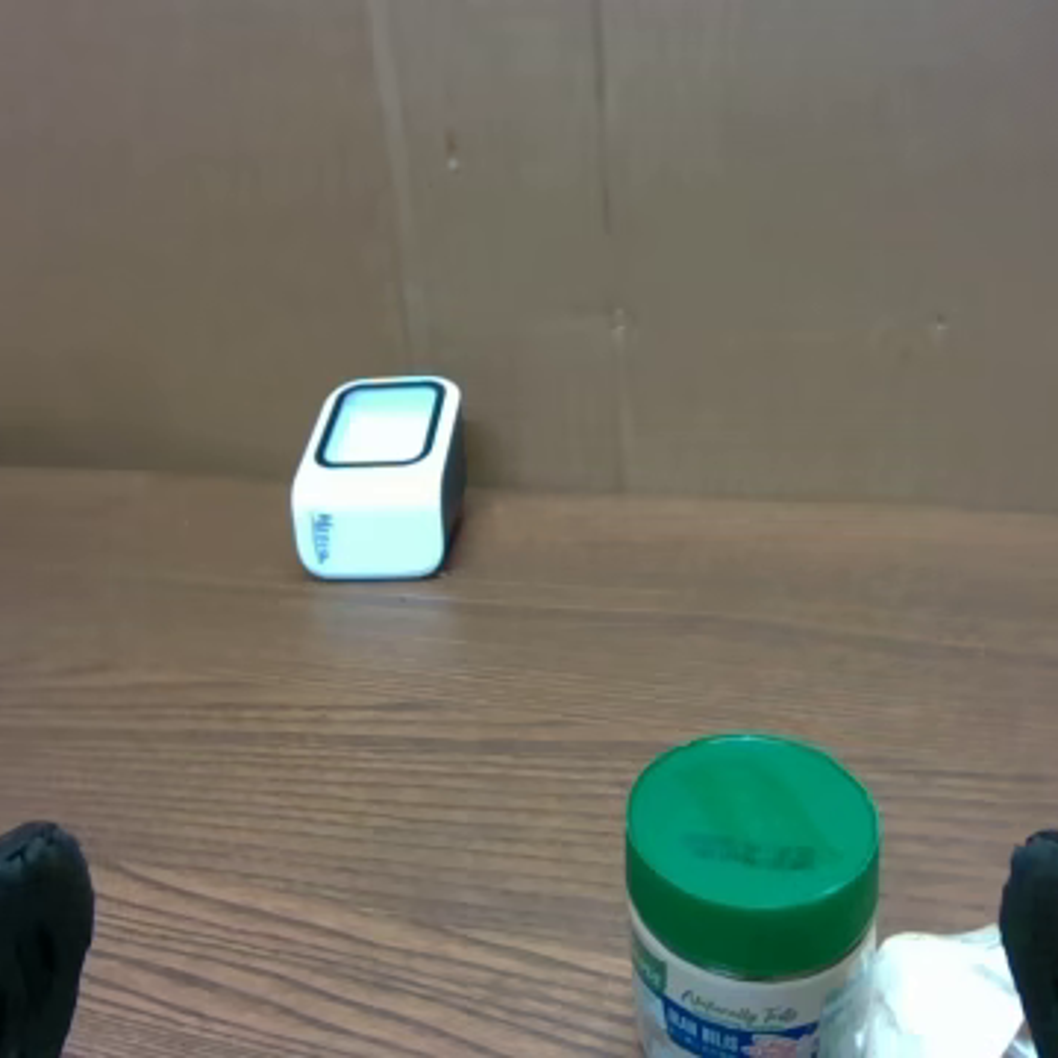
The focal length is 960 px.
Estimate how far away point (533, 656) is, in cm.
47.6
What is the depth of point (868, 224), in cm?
54.0
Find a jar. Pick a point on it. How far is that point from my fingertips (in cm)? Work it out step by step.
Where the fingertips would meet: at (550, 874), depth ≈ 9.5 cm
Jar: at (753, 821), depth ≈ 24.4 cm
Ahead = object depth - fingertip depth = 24.4 - 9.5 = 14.9 cm
Right of the fingertips ≈ 5.2 cm
Down from the fingertips ≈ 4.1 cm
Distance = √(ahead² + right² + down²) = √(14.9² + 5.2² + 4.1²) = 16.3 cm
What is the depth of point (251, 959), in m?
0.319
